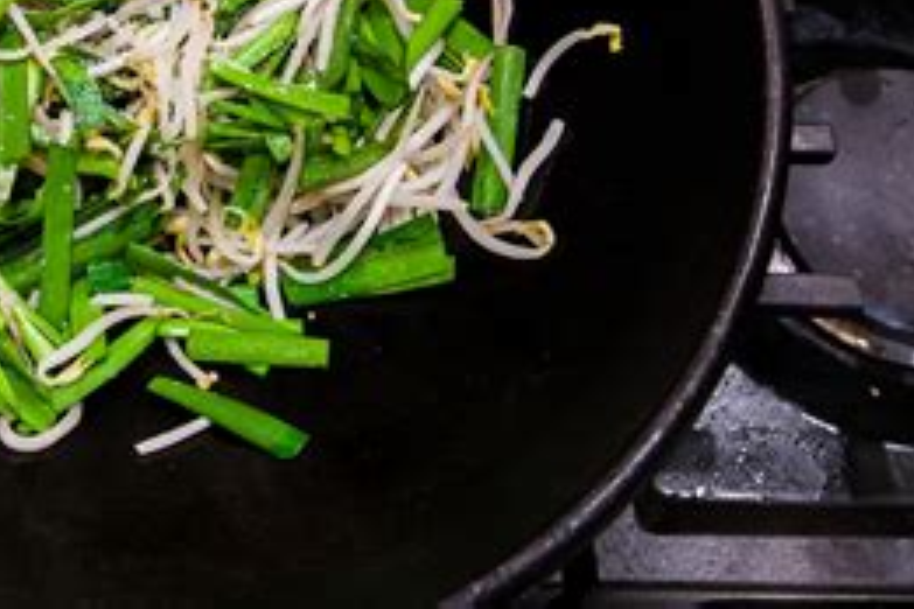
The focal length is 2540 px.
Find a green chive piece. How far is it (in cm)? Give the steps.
Position in the image: (57, 236)
Edge pixels: (57, 145), (57, 327)
Size in the image = 327 - 145 = 182 px
True size: about 5.0 cm
Distance = focal length * true size / size in the image = 2540 * 5.0 / 182 = 69.8 cm
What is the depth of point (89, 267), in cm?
70.5
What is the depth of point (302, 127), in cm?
70.9
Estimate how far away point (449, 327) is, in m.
0.696
